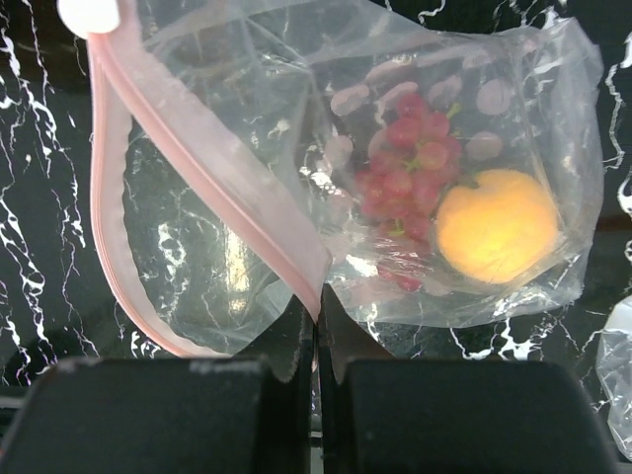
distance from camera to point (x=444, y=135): 0.296 meters
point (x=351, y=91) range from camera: 0.294 meters
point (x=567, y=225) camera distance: 0.309 meters
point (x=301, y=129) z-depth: 0.309 meters
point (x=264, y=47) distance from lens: 0.291 meters
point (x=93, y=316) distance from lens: 0.393 meters
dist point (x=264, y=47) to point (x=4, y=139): 0.252 meters
